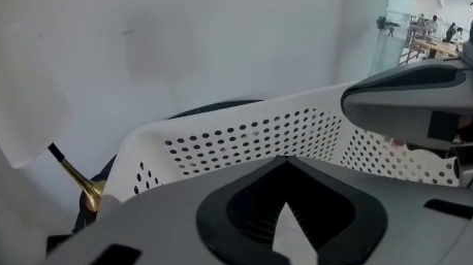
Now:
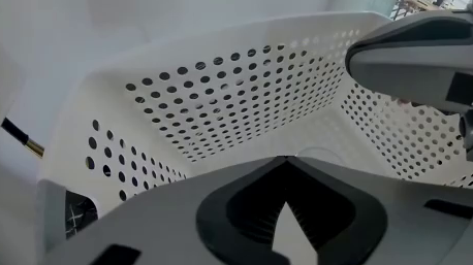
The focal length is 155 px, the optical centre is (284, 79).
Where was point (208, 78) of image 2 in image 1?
[223, 144]
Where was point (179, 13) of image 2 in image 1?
[203, 77]
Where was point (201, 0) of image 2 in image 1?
[222, 66]
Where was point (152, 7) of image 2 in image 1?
[181, 70]
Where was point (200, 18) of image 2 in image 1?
[221, 80]
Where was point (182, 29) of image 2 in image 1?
[204, 89]
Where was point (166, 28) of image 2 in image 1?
[191, 88]
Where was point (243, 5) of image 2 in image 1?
[257, 70]
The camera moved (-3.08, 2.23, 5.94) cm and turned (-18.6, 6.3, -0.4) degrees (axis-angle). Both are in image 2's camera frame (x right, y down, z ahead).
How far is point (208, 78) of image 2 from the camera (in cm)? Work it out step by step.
Same point in image 1: (223, 144)
Lens distortion: too large to triangulate
Estimated depth ≈ 14.1 cm
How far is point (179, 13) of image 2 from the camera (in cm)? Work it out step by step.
Same point in image 1: (203, 77)
Lens distortion: too large to triangulate
Estimated depth ≈ 35.9 cm
